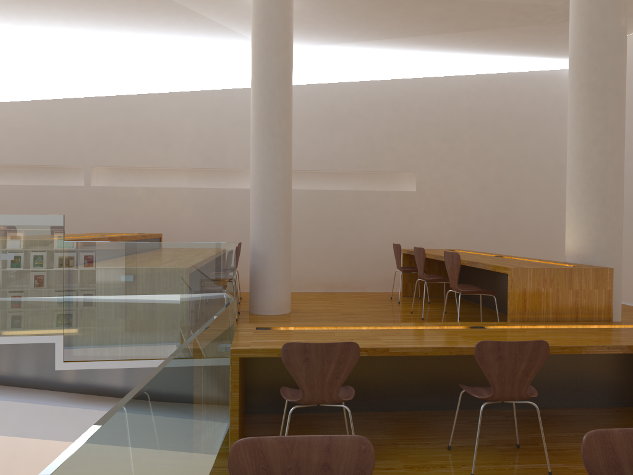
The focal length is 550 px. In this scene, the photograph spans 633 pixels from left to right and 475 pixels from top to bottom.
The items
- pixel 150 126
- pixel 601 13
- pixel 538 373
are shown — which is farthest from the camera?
pixel 150 126

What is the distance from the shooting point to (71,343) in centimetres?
352

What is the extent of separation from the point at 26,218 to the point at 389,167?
4967 mm

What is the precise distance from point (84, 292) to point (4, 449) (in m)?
5.01

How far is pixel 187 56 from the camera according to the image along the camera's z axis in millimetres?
7320

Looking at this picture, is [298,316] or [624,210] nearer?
[298,316]

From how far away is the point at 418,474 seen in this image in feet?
9.16

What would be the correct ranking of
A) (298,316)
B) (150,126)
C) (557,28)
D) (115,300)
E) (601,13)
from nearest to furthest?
(115,300)
(601,13)
(298,316)
(557,28)
(150,126)

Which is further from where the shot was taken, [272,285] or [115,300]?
[272,285]

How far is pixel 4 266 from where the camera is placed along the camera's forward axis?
3441mm

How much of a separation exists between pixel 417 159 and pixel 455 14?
2.05 m

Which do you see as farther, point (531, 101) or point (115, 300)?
point (531, 101)

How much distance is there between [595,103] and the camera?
4357mm

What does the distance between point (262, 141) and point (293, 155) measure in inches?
75.9

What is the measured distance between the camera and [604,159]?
14.3ft

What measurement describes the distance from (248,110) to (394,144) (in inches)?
79.7

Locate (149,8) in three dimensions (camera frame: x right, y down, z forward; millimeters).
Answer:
(-1874, -2569, 6166)

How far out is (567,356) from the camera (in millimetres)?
3843

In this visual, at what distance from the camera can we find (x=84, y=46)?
7208 mm

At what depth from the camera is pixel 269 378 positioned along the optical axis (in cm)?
367

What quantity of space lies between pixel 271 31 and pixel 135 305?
3162mm

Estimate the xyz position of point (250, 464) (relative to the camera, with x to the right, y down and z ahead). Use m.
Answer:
(-0.17, 0.60, 1.44)

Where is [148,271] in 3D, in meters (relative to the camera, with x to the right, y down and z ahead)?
(-1.10, 0.22, 3.58)
